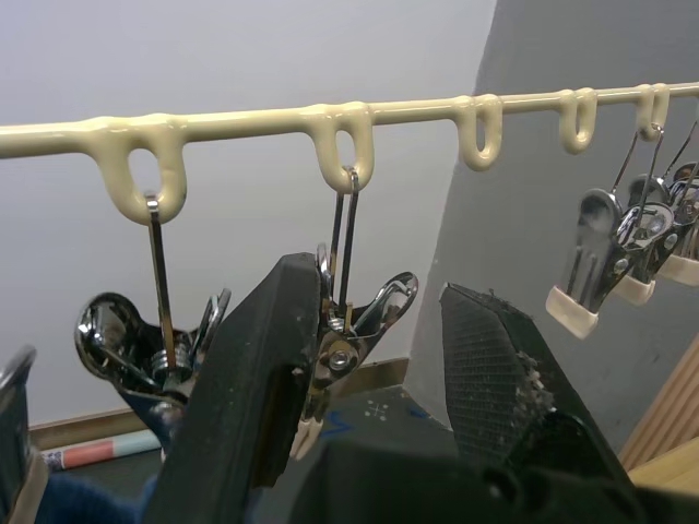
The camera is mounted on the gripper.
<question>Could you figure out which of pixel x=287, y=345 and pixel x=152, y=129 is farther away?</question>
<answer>pixel x=152, y=129</answer>
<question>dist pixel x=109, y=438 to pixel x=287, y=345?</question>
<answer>1.008 m</answer>
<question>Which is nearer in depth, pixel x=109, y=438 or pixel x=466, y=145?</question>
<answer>pixel x=466, y=145</answer>
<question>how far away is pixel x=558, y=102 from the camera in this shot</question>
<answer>0.146 m</answer>
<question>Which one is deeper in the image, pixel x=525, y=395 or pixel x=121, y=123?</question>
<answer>pixel x=121, y=123</answer>
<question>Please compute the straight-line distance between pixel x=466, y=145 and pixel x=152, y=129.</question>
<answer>0.089 m</answer>
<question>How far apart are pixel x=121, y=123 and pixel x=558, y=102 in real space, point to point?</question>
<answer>0.135 m</answer>
